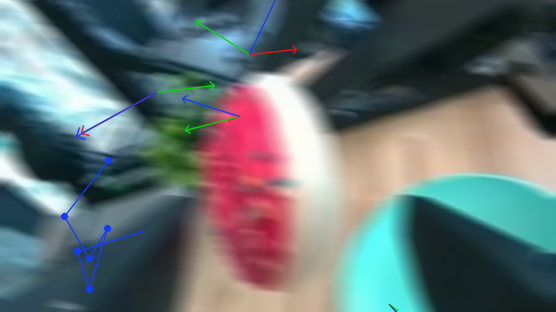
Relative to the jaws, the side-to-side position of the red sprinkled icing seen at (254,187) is 0.5 inches left.
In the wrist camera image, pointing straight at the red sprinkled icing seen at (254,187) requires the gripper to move up.
